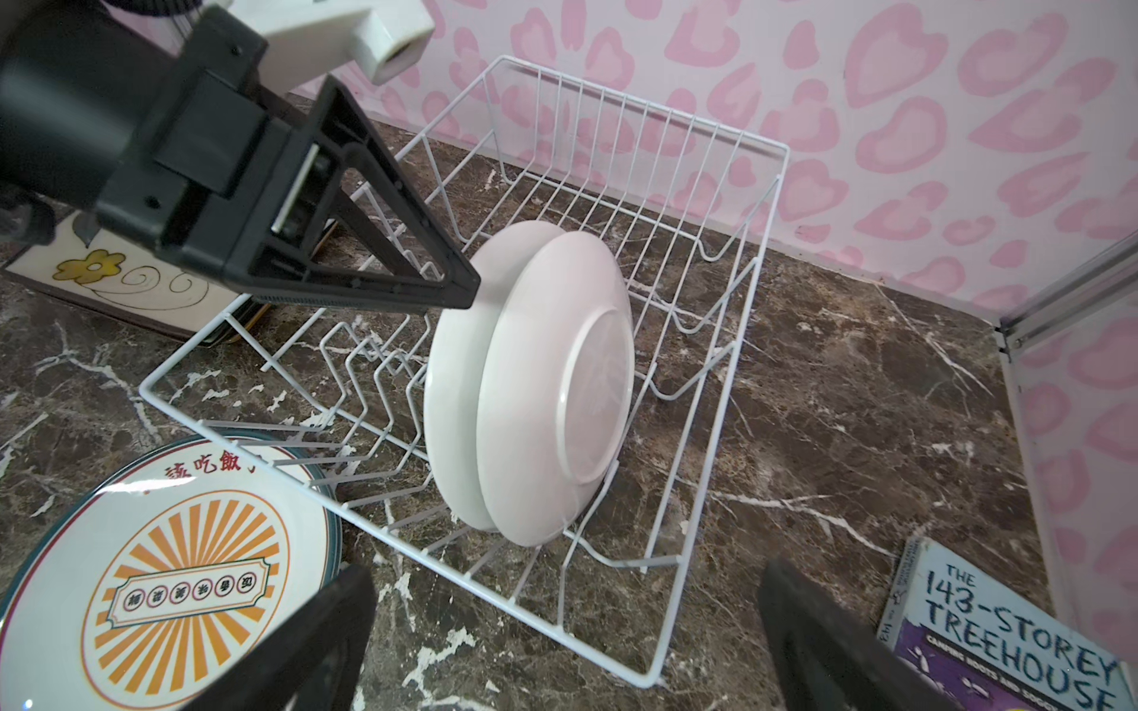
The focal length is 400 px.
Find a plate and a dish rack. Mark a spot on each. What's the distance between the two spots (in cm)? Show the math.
Plate: at (555, 396), depth ≈ 21.6 cm
Dish rack: at (582, 156), depth ≈ 53.2 cm
Gap across the image ≈ 27.2 cm
Depth gap = 53.2 − 21.6 = 31.6 cm
Total distance = √(gap across the image² + depth gap²) = √(27.2² + 31.6²) = 41.7 cm
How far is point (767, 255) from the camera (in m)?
0.491
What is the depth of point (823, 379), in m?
0.409
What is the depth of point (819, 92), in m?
0.395
